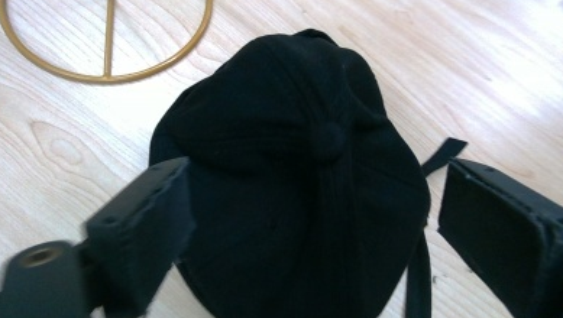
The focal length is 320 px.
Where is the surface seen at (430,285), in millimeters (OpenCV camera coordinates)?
(109, 92, 227)

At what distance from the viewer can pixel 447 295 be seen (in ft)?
0.75

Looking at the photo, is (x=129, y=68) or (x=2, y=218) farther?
(x=129, y=68)

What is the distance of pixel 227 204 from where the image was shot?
0.17 meters

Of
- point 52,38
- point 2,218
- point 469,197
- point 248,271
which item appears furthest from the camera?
point 52,38

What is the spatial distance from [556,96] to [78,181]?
41.7 centimetres

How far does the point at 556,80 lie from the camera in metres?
0.30

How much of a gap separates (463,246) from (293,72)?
0.10m

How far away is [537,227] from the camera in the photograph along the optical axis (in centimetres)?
6.1

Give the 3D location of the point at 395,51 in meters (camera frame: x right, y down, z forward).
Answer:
(0.104, -0.098, 0.281)

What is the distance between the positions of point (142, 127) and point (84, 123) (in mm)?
39

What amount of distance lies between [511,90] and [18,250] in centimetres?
40.9

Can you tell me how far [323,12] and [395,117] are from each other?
0.12 m

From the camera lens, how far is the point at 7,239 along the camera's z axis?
0.20 metres

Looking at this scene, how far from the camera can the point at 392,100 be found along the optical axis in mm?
266

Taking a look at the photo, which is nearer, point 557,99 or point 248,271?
point 248,271

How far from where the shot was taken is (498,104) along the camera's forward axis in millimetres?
282

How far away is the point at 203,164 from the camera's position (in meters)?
0.17

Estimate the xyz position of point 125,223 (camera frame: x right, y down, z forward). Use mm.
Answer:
(-31, 13, 64)

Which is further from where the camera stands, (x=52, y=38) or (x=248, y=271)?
(x=52, y=38)

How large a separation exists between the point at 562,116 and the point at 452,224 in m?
0.30

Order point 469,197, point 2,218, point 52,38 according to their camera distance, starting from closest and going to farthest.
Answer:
point 469,197, point 2,218, point 52,38

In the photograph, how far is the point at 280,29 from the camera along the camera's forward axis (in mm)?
270
